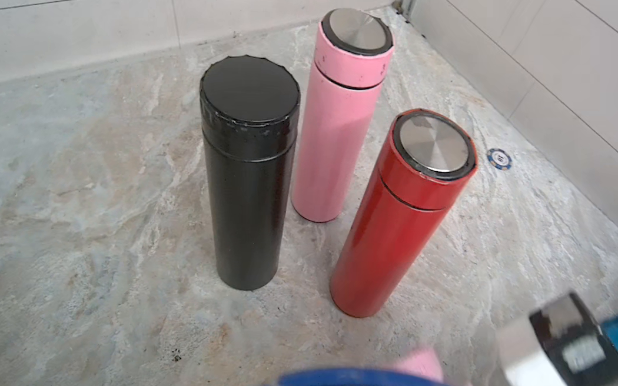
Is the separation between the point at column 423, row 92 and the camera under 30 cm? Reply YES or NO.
NO
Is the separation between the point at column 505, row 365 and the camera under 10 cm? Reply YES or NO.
NO
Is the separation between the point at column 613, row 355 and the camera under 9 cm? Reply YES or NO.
NO
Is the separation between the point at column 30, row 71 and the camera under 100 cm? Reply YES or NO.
YES
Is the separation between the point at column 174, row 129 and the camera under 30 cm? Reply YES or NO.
NO
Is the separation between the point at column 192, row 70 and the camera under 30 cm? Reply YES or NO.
NO
